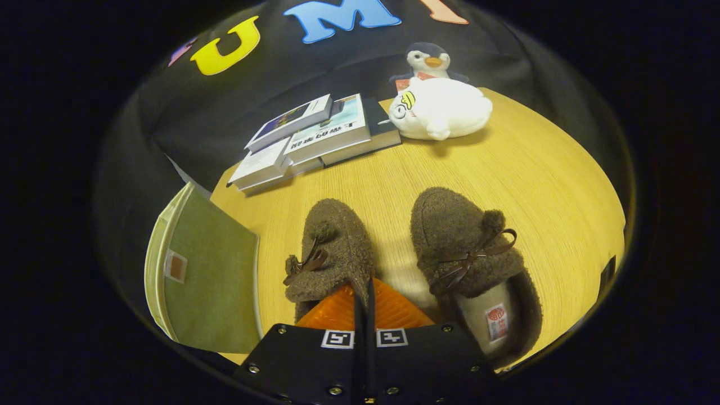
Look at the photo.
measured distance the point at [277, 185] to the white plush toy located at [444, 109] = 14.3 inches
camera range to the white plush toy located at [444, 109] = 8.9 inches
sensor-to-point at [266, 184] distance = 14.4 inches
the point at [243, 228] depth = 10.0 inches
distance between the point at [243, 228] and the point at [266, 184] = 5.8 inches
